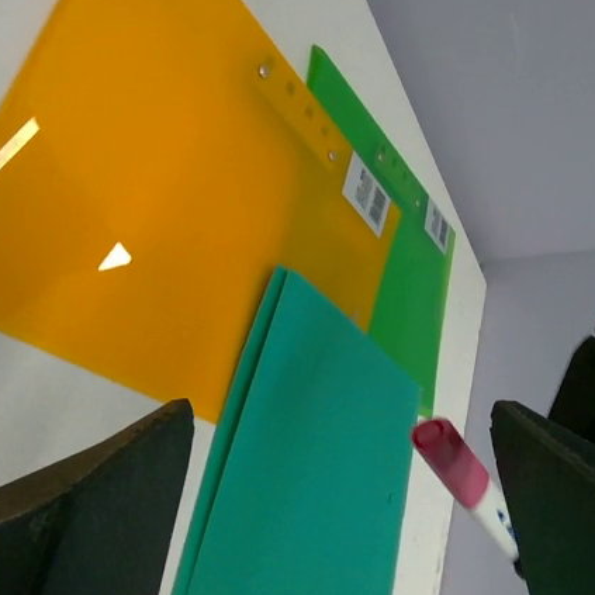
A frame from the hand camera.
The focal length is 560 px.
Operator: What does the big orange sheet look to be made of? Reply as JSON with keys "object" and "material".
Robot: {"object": "orange sheet", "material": "plastic"}
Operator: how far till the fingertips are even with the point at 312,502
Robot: 8.6 centimeters.
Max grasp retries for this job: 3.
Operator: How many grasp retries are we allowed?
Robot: 3 retries
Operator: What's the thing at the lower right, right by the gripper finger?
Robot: a marker with a red-pink end
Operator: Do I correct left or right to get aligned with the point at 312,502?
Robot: Left.
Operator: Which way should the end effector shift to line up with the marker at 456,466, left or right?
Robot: Right.
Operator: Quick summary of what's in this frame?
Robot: A wrist or gripper camera view of a white surface holding an orange and a green plastic folder with barcode stickers, a teal book-like item, and a white marker with a red-pink end near the dark gripper fingers.
